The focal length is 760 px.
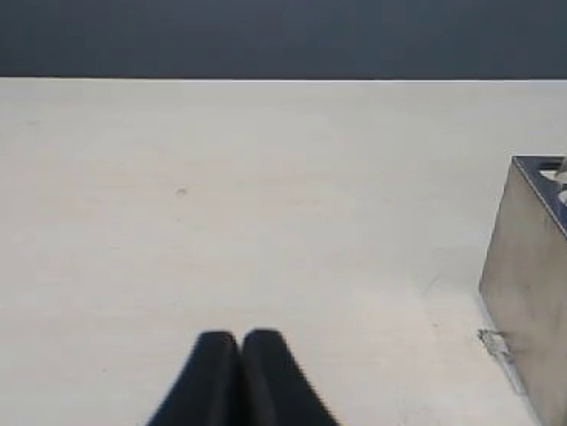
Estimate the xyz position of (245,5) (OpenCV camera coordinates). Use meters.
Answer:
(-0.048, -0.263, 0.954)

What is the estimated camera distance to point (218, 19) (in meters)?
0.962

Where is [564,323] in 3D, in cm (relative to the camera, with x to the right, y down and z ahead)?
(12.5, 4.9, 35.3)

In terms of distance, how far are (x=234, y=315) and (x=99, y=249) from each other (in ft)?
0.345

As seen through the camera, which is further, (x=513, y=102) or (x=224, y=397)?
(x=513, y=102)

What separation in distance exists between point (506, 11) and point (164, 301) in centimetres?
72.6

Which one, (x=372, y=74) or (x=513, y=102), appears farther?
(x=372, y=74)

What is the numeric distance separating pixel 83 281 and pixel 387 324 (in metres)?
0.178

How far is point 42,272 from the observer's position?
450 mm

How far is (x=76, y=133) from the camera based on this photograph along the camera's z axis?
60.0 centimetres

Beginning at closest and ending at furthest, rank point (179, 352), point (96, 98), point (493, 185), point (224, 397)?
point (224, 397) < point (179, 352) < point (493, 185) < point (96, 98)

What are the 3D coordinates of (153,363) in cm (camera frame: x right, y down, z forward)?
(-6.7, 7.8, 39.2)

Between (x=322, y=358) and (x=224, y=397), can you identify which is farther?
(x=322, y=358)

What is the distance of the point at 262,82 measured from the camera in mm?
701

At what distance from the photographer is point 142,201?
521 mm

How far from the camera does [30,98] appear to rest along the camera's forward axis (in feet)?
2.131

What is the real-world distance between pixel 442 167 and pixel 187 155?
0.640ft

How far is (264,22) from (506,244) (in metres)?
0.623

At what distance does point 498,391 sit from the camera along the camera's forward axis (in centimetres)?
39.3

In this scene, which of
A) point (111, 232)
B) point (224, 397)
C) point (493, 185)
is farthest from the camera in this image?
point (493, 185)

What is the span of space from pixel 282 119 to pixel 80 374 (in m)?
0.319

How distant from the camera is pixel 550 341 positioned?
364 millimetres

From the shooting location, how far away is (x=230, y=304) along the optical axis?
43.5 centimetres
